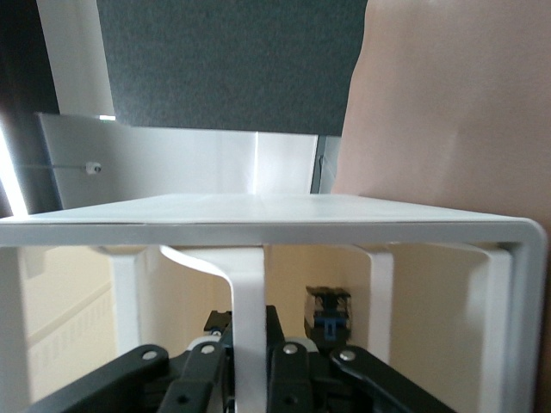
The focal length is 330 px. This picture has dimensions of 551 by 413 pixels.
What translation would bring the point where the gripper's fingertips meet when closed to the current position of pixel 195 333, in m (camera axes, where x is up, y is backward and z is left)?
(-0.037, -0.104, 0.057)

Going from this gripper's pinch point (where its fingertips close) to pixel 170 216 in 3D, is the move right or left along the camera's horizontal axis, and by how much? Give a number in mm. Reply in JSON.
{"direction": "left", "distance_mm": 48}

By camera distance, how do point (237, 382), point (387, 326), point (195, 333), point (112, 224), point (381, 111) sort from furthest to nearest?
point (381, 111) > point (195, 333) > point (387, 326) > point (112, 224) > point (237, 382)

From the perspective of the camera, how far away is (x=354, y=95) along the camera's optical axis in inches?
21.51

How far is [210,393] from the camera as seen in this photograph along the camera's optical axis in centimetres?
8.9

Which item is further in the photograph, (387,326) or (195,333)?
(195,333)

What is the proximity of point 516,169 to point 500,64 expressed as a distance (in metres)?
0.074

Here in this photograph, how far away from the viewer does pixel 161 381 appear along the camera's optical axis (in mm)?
108

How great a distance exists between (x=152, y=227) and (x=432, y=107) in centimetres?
27.1

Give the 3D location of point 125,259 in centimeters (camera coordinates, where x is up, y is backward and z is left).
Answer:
(-2.5, -16.6, 7.7)

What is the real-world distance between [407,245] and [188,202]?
179mm

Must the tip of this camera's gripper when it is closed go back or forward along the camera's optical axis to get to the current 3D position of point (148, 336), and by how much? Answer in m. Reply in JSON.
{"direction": "forward", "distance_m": 0.019}

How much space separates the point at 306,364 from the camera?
0.361 ft

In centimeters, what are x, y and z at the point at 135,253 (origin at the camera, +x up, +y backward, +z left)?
(-2.2, -17.0, 7.3)

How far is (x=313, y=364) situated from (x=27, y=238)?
14.4 centimetres

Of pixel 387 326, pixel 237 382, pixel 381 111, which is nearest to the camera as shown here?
pixel 237 382

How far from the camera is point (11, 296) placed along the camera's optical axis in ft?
0.562

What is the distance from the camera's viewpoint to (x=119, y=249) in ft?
0.556

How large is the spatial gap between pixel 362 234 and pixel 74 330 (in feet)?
0.682

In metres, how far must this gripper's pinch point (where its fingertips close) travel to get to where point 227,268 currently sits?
0.048

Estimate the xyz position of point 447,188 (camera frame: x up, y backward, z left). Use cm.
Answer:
(1.8, -28.1, -14.3)

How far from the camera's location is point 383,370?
0.347ft

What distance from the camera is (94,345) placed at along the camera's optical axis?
0.258 meters

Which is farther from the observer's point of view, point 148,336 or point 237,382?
point 148,336

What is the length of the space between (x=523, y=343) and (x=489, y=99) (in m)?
0.160

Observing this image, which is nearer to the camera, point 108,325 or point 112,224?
point 112,224

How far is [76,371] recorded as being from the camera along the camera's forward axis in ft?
0.764
